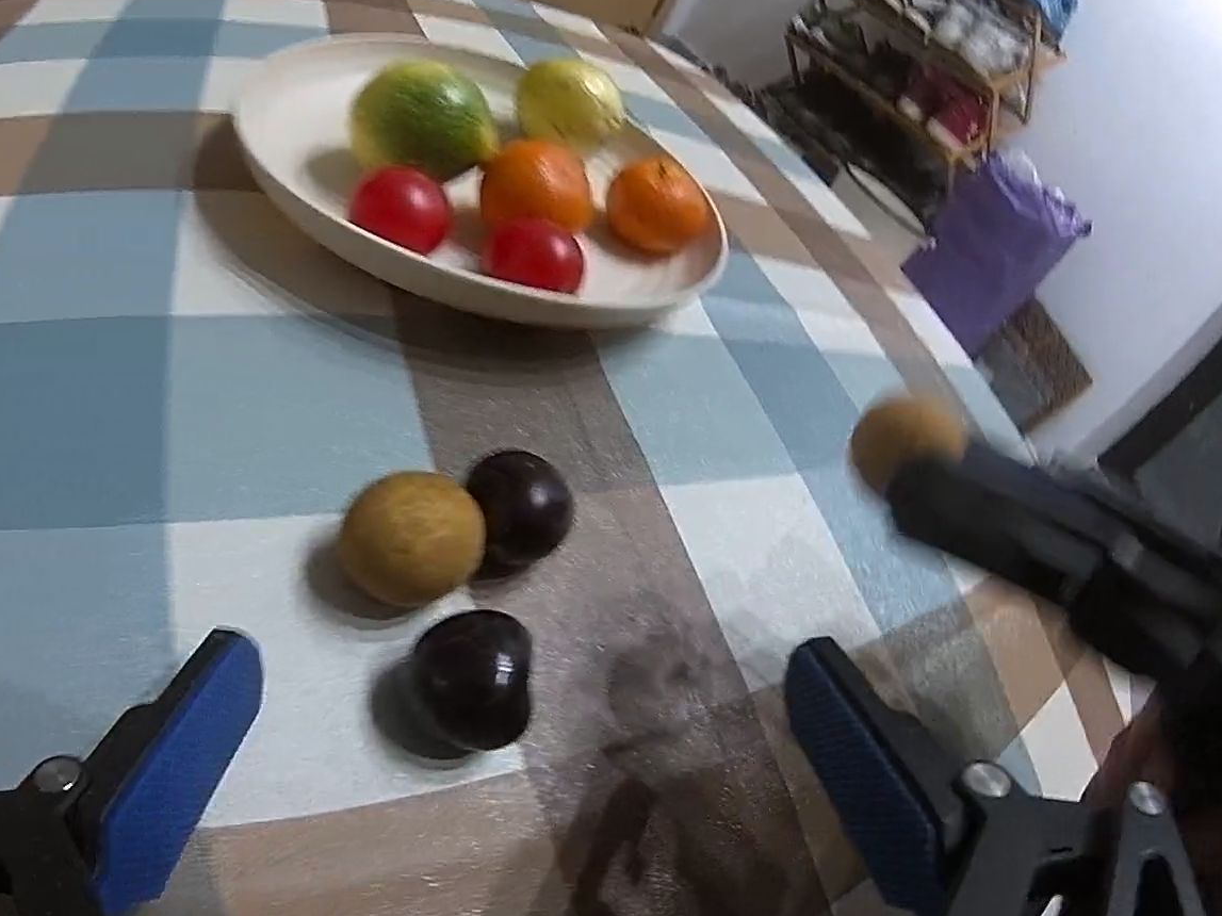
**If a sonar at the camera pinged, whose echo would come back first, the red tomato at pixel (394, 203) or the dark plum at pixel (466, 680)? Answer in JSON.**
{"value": "the dark plum"}

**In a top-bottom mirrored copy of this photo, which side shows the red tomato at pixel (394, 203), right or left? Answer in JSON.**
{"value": "left"}

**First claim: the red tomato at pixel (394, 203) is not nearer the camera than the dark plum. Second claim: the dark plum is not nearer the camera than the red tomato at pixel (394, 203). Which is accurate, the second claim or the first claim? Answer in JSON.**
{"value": "the first claim"}

